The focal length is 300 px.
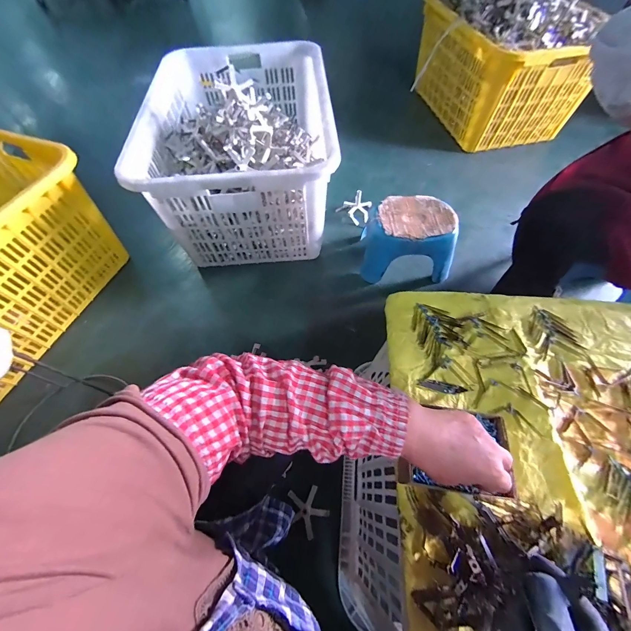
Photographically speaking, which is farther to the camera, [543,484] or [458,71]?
[458,71]

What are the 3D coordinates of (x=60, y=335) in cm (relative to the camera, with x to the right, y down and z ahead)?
(-81.4, 6.3, 94.7)

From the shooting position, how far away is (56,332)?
930 mm

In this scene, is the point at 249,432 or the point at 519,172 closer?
the point at 249,432

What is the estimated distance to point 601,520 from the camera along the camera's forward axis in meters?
0.380

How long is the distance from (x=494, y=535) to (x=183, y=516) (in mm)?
367

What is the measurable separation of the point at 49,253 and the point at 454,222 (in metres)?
1.188

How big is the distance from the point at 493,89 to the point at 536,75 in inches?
5.93

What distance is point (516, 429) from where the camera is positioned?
424 mm

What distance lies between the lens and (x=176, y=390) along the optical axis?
0.260m

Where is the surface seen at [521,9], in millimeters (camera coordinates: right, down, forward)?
(780, -1157, 1121)

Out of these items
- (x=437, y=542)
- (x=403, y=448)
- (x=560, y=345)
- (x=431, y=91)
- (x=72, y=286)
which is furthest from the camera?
(x=431, y=91)

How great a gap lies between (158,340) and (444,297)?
35.60 inches

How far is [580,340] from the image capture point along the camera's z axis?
19.29 inches

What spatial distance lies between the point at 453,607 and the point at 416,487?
0.389 feet

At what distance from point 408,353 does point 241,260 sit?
30.22 inches

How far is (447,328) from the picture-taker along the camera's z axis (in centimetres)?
50.2

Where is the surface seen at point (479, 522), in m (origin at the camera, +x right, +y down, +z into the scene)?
(0.206, 0.260, 0.373)

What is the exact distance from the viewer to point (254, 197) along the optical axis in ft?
2.732

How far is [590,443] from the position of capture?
419mm

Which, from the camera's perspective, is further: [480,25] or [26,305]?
[480,25]

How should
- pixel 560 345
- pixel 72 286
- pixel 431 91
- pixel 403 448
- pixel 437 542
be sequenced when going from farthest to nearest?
pixel 431 91 > pixel 72 286 > pixel 560 345 > pixel 437 542 > pixel 403 448

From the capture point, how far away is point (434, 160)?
1.428m
